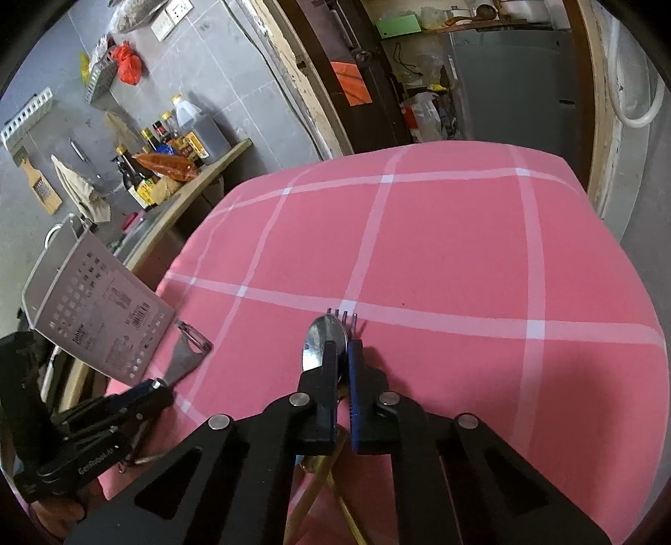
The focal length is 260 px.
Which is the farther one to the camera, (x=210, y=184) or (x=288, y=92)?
(x=210, y=184)

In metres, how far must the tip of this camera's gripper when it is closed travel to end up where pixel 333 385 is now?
0.040

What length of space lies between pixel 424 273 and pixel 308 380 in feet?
0.267

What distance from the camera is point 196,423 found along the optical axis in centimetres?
14.4

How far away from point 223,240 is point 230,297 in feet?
0.284

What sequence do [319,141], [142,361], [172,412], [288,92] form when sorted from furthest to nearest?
[319,141]
[288,92]
[142,361]
[172,412]

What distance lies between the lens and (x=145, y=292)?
0.208 metres

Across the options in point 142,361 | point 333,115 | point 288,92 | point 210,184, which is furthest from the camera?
point 210,184

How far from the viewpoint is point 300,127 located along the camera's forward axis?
1.857ft

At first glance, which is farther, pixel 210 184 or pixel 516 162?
pixel 210 184

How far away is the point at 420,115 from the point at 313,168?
1254mm

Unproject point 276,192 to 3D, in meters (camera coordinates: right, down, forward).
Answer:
(-0.061, -0.092, 0.247)

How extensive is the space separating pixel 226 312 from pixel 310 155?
0.569 metres

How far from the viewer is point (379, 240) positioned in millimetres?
158

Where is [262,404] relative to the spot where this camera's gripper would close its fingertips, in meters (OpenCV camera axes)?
(-0.045, 0.035, 0.007)

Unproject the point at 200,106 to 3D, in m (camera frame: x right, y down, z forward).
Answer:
(-0.409, -0.528, 0.557)

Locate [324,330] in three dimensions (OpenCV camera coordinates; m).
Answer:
(-0.006, 0.025, 0.132)

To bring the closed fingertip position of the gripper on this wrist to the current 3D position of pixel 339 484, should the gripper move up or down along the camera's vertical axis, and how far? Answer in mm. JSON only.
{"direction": "down", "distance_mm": 52}

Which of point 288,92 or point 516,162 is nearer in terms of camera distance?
point 516,162

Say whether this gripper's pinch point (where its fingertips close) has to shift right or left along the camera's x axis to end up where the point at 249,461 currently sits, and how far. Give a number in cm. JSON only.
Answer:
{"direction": "left", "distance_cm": 2.3}

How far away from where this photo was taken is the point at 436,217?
0.146m

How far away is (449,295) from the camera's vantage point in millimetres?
120

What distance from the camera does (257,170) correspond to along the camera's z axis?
0.731 m

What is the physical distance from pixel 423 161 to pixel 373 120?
1.219m

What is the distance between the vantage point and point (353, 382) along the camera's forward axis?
0.090 metres

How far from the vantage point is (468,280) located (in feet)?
0.389

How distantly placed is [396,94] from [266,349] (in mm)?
1437
